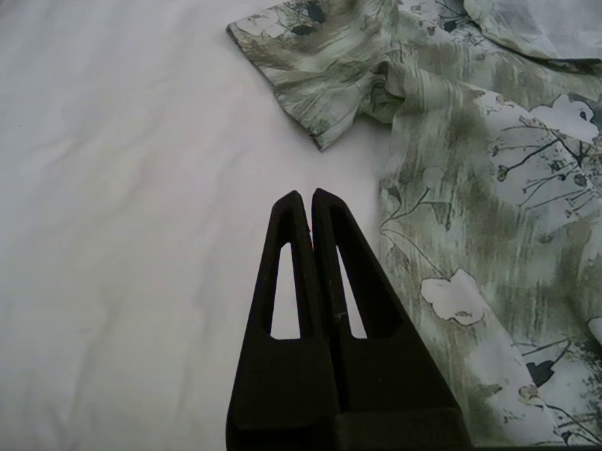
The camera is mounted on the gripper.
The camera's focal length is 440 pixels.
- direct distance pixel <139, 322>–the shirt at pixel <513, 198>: 267 mm
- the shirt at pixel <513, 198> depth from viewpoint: 321 mm
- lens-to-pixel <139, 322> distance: 270 mm
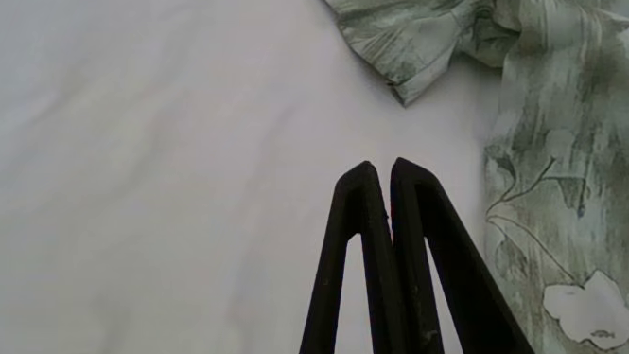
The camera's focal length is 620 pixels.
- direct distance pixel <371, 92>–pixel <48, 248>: 191 mm
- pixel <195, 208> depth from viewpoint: 312 mm
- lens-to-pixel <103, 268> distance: 294 mm
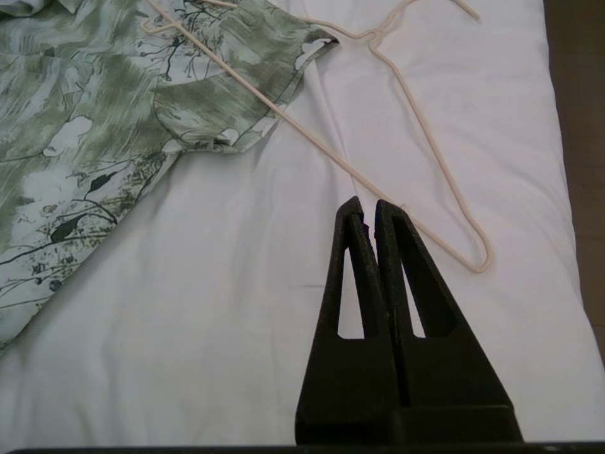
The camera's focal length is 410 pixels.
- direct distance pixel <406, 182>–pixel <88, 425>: 260 mm
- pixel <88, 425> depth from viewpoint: 256 mm
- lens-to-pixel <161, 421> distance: 246 mm
